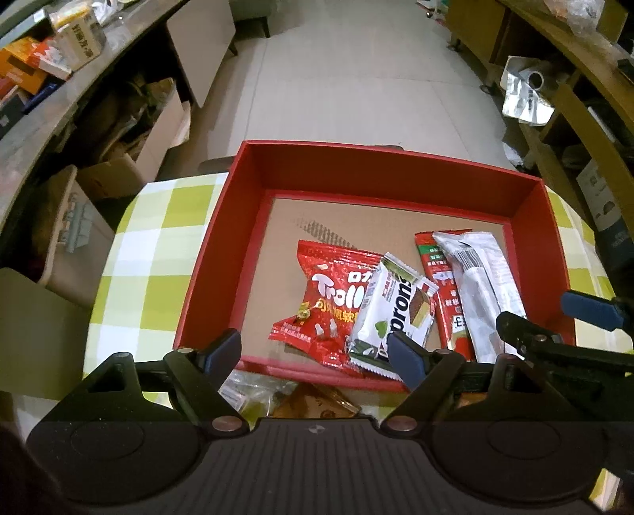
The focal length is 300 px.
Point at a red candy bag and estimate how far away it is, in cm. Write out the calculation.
Location: (337, 274)
Opposite edges: (313, 358), (334, 245)
Size in pixels = √((334 − 313)² + (358 − 245)²) = 115 px
Actual size ≈ 9.3 cm
Distance = focal length × actual size ÷ size in pixels = 300 × 9.3 ÷ 115 = 24.3 cm
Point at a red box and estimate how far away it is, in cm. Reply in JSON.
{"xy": [267, 170], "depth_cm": 27.7}
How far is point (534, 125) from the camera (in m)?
0.543
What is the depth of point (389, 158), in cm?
24.1
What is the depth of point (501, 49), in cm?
62.6
